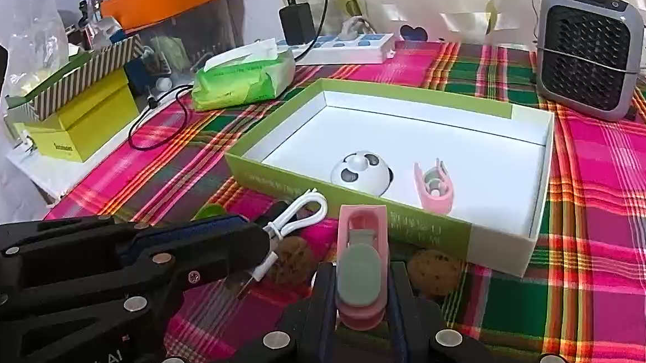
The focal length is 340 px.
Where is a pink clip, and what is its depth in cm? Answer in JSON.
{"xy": [435, 184], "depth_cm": 24.2}
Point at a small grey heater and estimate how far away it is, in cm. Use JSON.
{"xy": [589, 33], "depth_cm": 25.6}
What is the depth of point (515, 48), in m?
0.475
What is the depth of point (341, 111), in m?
0.363
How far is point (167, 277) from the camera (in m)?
0.092
